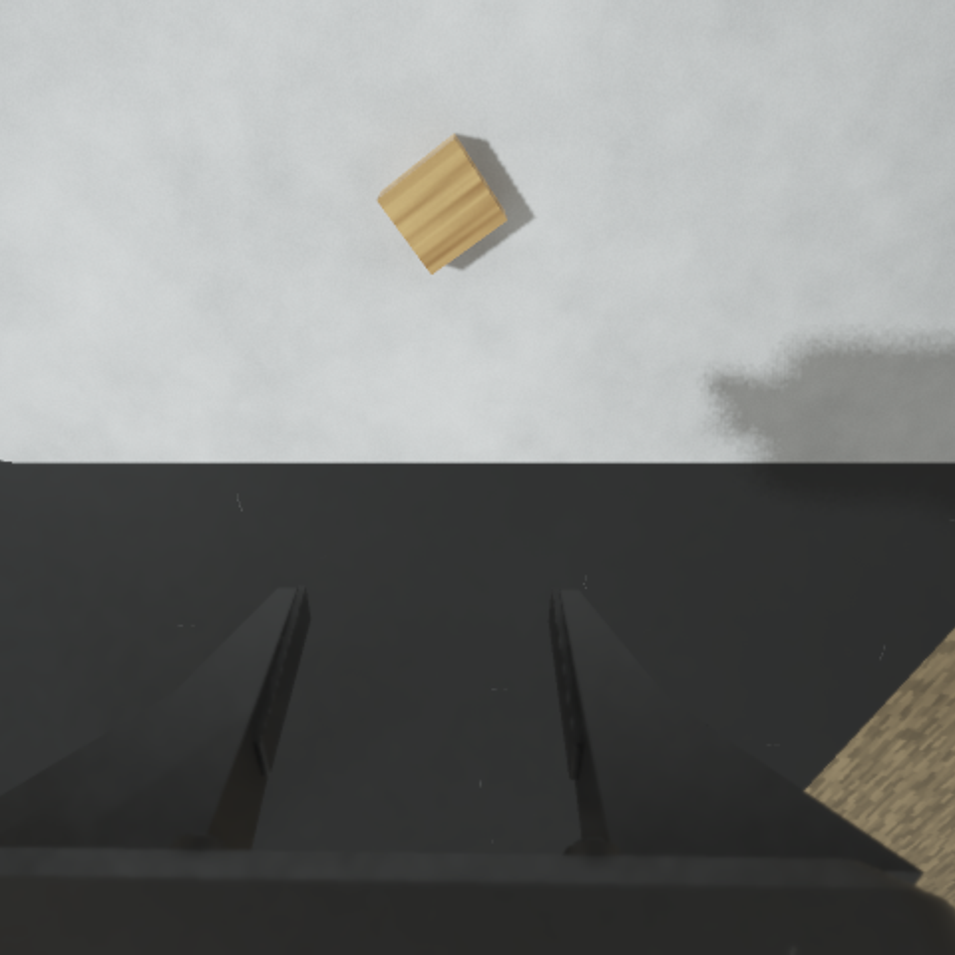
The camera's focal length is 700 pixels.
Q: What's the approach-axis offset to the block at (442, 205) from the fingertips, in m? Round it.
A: Approximately 0.16 m.
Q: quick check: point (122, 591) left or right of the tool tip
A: Left.
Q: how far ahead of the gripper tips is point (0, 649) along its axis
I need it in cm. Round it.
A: Approximately 17 cm.
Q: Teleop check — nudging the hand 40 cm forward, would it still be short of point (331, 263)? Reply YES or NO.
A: NO.
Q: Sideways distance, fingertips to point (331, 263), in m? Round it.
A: 0.04 m to the left.
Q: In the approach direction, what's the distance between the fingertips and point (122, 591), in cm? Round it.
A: Approximately 17 cm.
